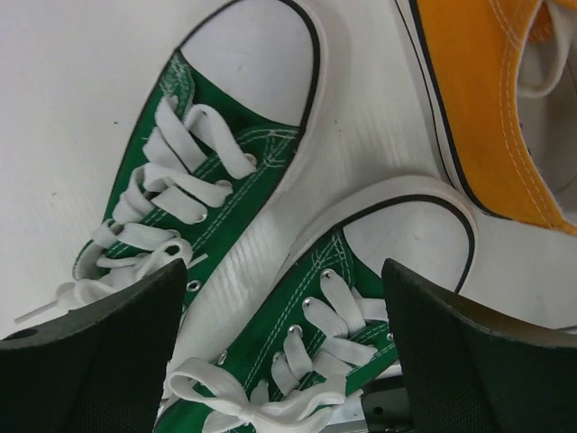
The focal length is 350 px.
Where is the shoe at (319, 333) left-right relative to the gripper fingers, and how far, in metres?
0.019m to the right
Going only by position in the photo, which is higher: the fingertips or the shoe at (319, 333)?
the fingertips
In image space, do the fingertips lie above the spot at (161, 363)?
yes
